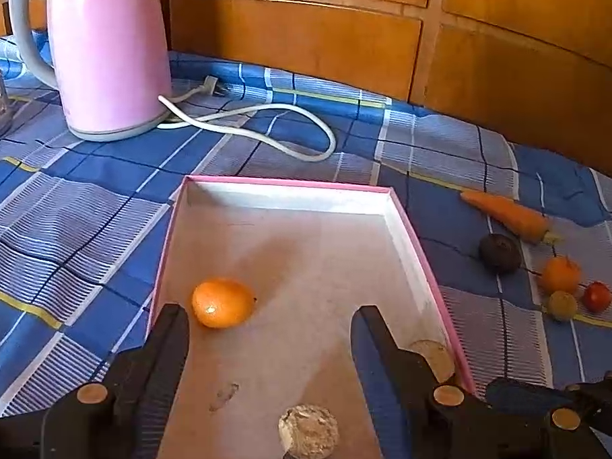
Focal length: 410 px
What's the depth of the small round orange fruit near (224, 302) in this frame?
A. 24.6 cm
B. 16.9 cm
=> A
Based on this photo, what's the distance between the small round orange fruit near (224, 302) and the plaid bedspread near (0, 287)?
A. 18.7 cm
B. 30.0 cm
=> A
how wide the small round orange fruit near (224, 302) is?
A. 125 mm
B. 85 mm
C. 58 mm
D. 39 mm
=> D
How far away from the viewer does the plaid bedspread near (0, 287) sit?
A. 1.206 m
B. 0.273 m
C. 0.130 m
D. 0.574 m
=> B
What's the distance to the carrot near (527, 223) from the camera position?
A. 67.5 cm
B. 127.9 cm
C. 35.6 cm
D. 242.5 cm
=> C
